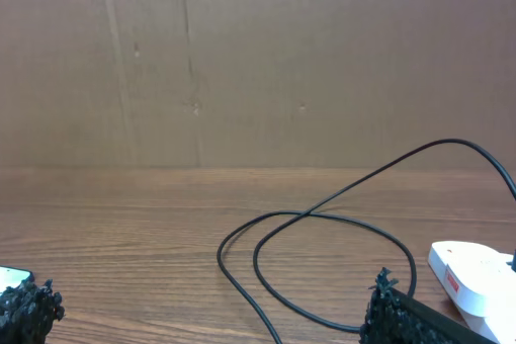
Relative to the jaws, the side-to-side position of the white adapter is 8.7 inches right.
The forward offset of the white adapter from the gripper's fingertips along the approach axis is 5.0 inches.
